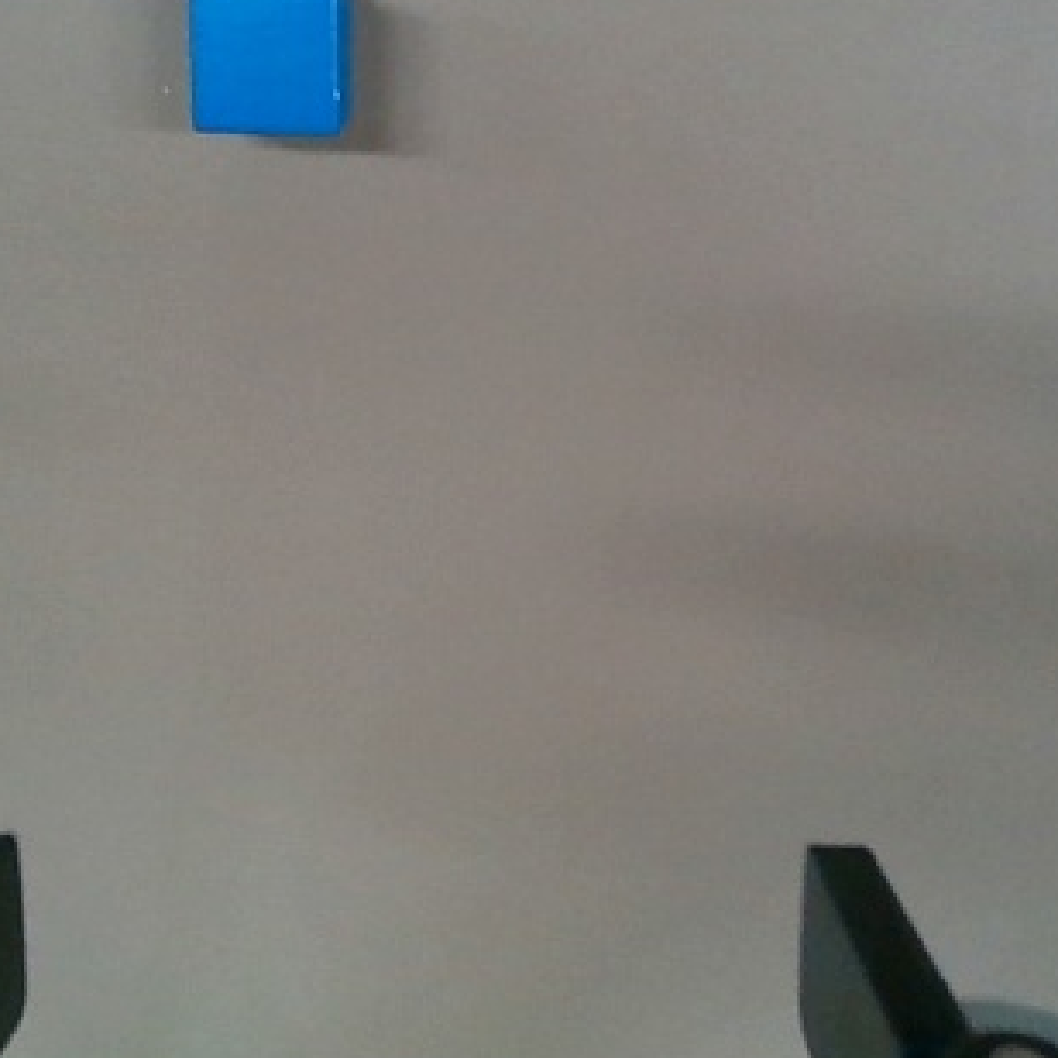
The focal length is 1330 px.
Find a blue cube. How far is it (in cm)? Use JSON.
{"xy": [273, 42], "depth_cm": 44.5}
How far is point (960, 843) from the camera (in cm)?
59.0
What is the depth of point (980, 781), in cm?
58.0
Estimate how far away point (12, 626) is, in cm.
56.0
